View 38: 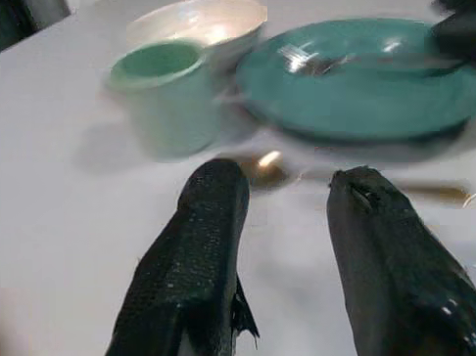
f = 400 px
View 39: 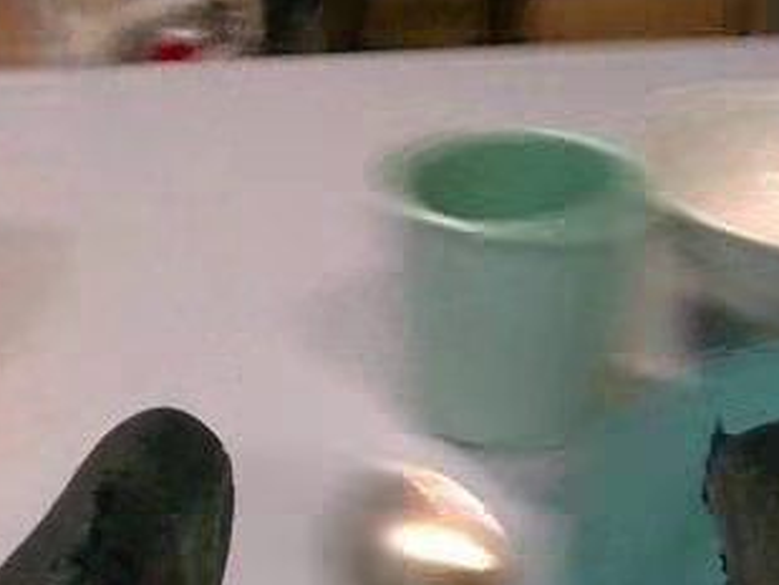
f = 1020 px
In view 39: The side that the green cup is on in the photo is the right.
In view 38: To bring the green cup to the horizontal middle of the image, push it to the right.
